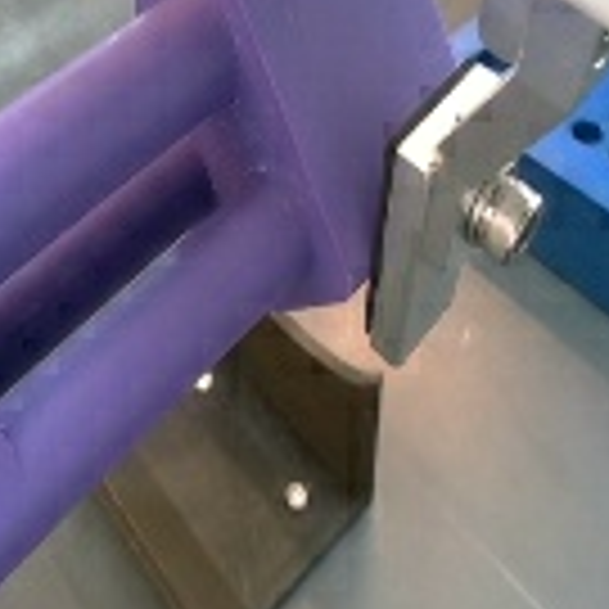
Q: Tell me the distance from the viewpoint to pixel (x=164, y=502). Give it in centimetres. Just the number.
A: 34.1
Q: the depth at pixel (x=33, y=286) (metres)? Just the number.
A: 0.112
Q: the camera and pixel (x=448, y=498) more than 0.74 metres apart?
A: Nope.
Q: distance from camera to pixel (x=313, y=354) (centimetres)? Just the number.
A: 32.7
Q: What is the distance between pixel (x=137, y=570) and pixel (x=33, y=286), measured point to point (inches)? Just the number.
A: 9.7
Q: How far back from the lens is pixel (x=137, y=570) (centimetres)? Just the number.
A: 33.4
